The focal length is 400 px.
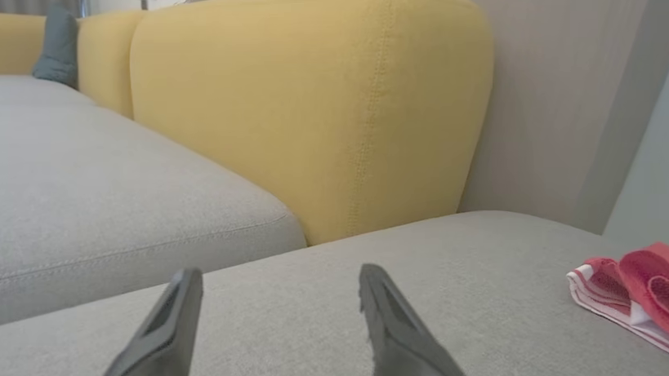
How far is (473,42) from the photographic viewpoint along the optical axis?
0.679 metres

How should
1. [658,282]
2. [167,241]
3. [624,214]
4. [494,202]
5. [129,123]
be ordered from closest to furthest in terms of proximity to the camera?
[658,282] → [167,241] → [494,202] → [624,214] → [129,123]

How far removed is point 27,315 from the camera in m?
0.355

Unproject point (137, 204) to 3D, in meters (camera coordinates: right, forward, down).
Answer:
(-0.263, 0.508, 0.020)

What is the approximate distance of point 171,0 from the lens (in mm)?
1788

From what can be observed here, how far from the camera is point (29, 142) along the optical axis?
713mm

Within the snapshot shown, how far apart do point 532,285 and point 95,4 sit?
10.594 feet

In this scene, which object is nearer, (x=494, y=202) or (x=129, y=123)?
(x=494, y=202)

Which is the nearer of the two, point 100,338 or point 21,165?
point 100,338

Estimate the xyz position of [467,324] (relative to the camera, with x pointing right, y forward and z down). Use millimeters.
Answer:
(98, 298, 101)

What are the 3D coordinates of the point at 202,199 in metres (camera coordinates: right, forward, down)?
(-0.191, 0.562, 0.015)

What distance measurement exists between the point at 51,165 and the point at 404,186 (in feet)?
1.854

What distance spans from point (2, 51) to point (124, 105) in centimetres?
125.6

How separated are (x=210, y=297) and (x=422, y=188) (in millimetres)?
475

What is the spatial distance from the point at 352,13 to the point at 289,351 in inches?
20.05

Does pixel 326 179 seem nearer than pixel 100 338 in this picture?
No

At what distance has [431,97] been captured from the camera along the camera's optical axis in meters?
0.637

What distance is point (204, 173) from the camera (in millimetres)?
681

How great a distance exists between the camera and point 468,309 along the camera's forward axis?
1.050 feet

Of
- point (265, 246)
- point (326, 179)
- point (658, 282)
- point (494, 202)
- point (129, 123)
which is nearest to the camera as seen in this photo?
point (658, 282)

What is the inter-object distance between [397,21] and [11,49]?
7.856 feet

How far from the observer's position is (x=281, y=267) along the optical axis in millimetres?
364

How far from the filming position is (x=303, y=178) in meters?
0.682
